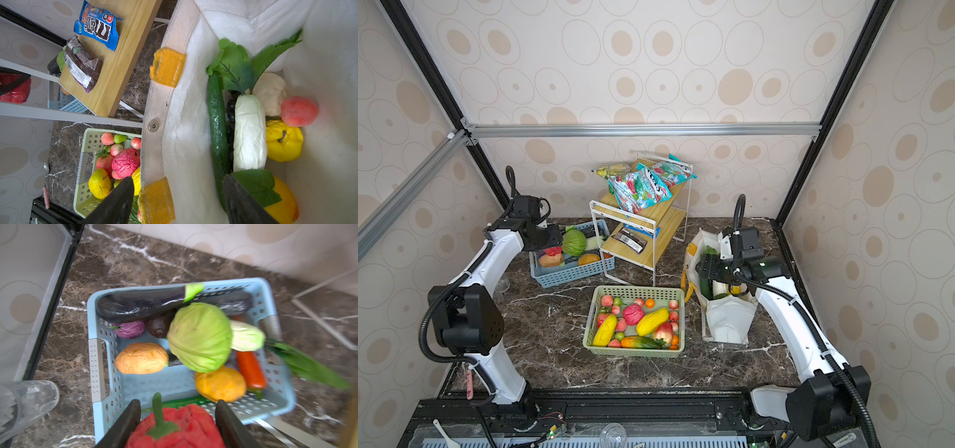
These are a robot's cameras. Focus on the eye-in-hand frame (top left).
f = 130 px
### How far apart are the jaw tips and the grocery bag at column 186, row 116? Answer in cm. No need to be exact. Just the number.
10

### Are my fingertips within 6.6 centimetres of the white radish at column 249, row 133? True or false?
false

